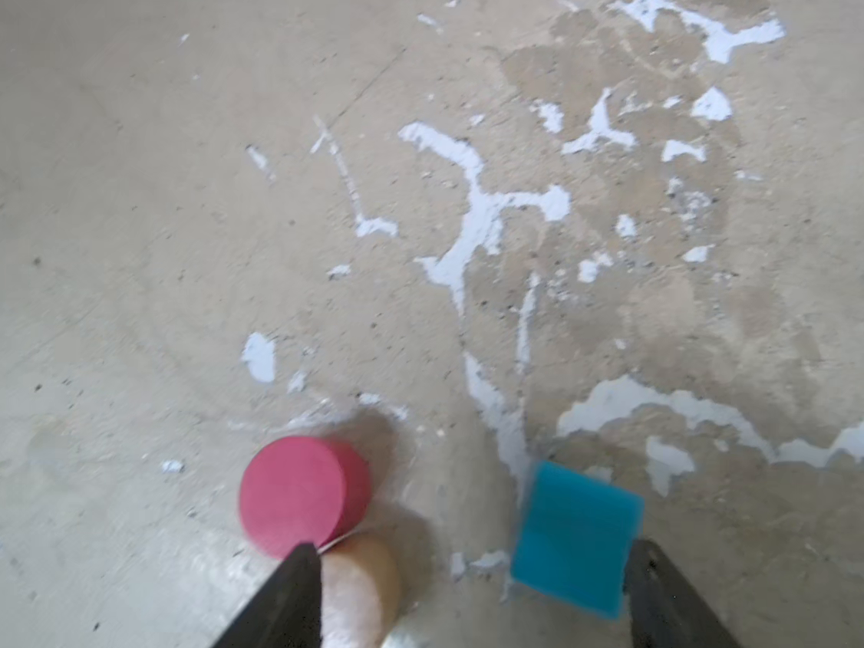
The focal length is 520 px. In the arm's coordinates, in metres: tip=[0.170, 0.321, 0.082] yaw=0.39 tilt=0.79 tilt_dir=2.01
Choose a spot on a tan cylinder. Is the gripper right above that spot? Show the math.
Tan cylinder: at (358, 607)
Where the gripper would land: (478, 528)
Offset right in the picture ≈ -0.031 m
Offset up in the picture ≈ -0.014 m
Picture right, in the arm's axes = (cos(yaw), sin(yaw)) = (cos(0.39), sin(0.39)) = (0.925, 0.380)
Picture up, in the arm's axes = (-sin(yaw), cos(yaw)) = (-0.380, 0.925)
Move = offset right · picture right + offset up · picture up = -0.031 · (0.925, 0.380) + (-0.014) · (-0.380, 0.925) = (-0.023, -0.025) m
Goal = tip + move = (0.170, 0.321) + (-0.023, -0.025) = (0.147, 0.296) m
Length of the move = √((-0.023)² + (-0.025)²) = 0.034 m
Lined up (within 0.02 m)? 0.034 ≥ 0.02, so no
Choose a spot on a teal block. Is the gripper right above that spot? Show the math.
Teal block: at (577, 538)
Where the gripper would land: (478, 528)
Offset right in the picture ≈ 0.026 m
Offset up in the picture ≈ 0.000 m
Picture right, in the arm's axes = (cos(yaw), sin(yaw)) = (cos(0.39), sin(0.39)) = (0.925, 0.380)
Picture up, in the arm's axes = (-sin(yaw), cos(yaw)) = (-0.380, 0.925)
Move = offset right · picture right + offset up · picture up = 0.026 · (0.925, 0.380) + 0.000 · (-0.380, 0.925) = (0.024, 0.010) m
Goal = tip + move = (0.170, 0.321) + (0.024, 0.010) = (0.194, 0.331) m
Length of the move = √(0.024² + 0.010²) = 0.026 m
Lined up (within 0.02 m)? 0.026 ≥ 0.02, so no
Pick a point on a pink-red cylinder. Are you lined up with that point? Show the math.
Pink-red cylinder: at (303, 495)
Where the gripper would land: (478, 528)
Offset right in the picture ≈ -0.047 m
Offset up in the picture ≈ 0.011 m
Picture right, in the arm's axes = (cos(yaw), sin(yaw)) = (cos(0.39), sin(0.39)) = (0.925, 0.380)
Picture up, in the arm's axes = (-sin(yaw), cos(yaw)) = (-0.380, 0.925)
Move = offset right · picture right + offset up · picture up = -0.047 · (0.925, 0.380) + 0.011 · (-0.380, 0.925) = (-0.048, -0.008) m
Goal = tip + move = (0.170, 0.321) + (-0.048, -0.008) = (0.122, 0.313) m
Length of the move = √((-0.048)² + (-0.008)²) = 0.049 m
Lined up (within 0.02 m)? 0.049 ≥ 0.02, so no
